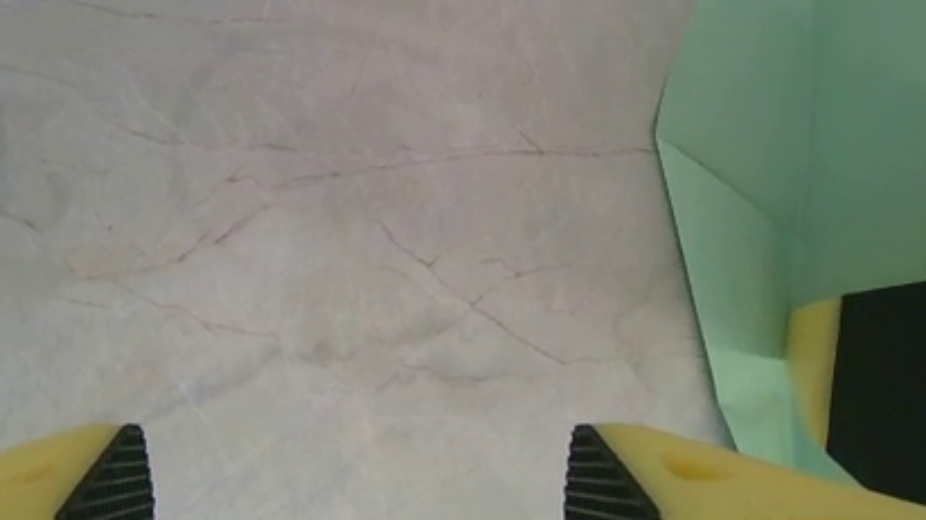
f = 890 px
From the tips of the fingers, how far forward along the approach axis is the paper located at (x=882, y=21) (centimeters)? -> 18.8 cm
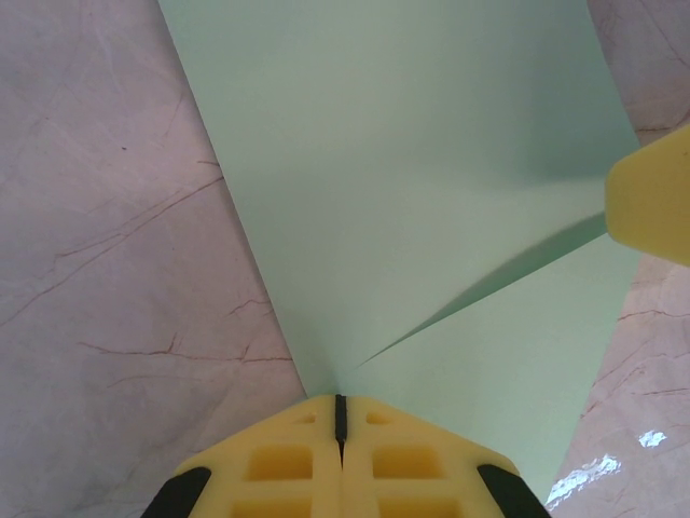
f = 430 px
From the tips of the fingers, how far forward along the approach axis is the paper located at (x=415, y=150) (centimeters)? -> 3.0 cm
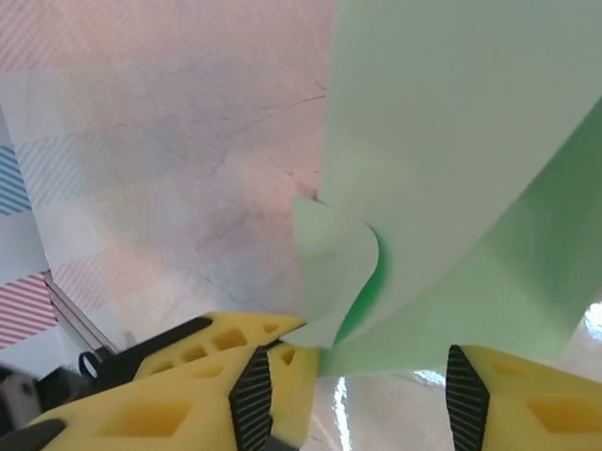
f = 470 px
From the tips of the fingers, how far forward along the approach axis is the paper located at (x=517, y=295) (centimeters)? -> 2.8 cm
